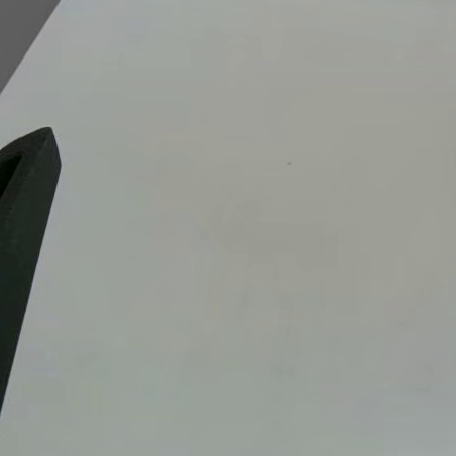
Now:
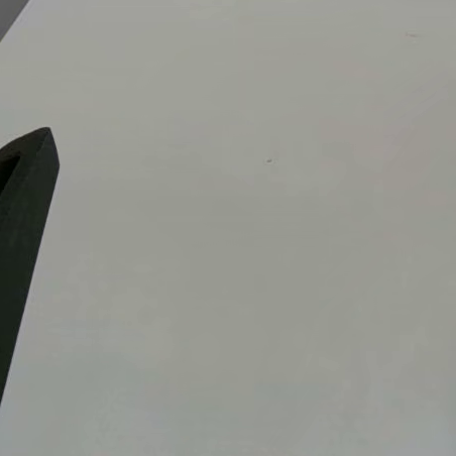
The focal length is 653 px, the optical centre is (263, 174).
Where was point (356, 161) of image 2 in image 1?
[368, 168]
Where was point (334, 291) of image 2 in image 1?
[340, 291]
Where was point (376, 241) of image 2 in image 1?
[381, 247]
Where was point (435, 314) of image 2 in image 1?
[429, 318]
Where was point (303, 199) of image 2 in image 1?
[316, 202]
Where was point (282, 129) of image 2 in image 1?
[302, 132]
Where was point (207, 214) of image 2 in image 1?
[228, 211]
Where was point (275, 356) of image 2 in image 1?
[284, 349]
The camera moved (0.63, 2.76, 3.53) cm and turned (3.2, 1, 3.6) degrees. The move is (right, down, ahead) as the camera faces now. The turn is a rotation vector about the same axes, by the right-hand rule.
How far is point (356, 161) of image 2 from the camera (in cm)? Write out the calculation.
In image 1: (368, 168)
Lens distortion: small
Corrected for the turn = (368, 168) rotated by (-3.2, -1, -3.6) degrees = (357, 198)
Parallax in y = 198 - 161 = 37 px
Pixels from centre = 198 - 174 = 24 px
Depth = (focal length * move down - pixels from centre * move ahead) / parallax = (653 * 2.76 - 24 * 3.53) / 37 = (1802.28 - 84.72) / 37 = 1717.56 / 37 = 46.4 cm
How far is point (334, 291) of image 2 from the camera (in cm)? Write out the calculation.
In image 1: (340, 291)
Lens distortion: small
Corrected for the turn = (340, 291) rotated by (-3.2, -1, -3.6) degrees = (338, 324)
Parallax in y = 324 - 291 = 33 px
Pixels from centre = 324 - 174 = 150 px
Depth = (focal length * move down - pixels from centre * move ahead) / parallax = (653 * 2.76 - 150 * 3.53) / 33 = (1802.28 - 529.5) / 33 = 1272.78 / 33 = 38.6 cm
